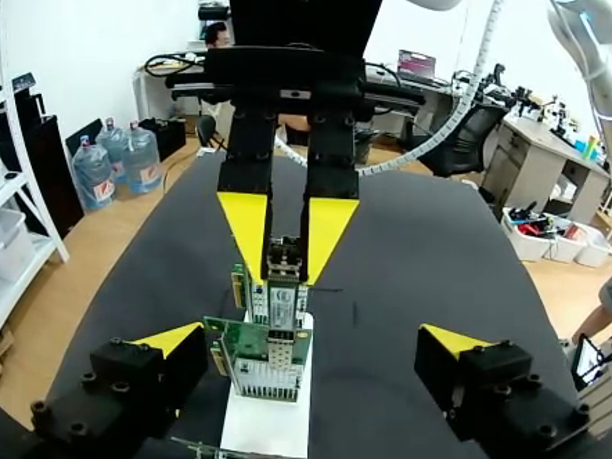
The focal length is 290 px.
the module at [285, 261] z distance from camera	0.12 metres
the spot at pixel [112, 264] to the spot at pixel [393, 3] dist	3.10 metres
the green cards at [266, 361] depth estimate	0.18 metres
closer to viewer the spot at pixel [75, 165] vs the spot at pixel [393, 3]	the spot at pixel [75, 165]
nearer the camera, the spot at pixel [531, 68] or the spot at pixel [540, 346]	the spot at pixel [540, 346]
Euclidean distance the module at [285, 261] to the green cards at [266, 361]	0.10 metres
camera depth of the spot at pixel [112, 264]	1.29 metres
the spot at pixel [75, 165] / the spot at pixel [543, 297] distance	3.08 metres
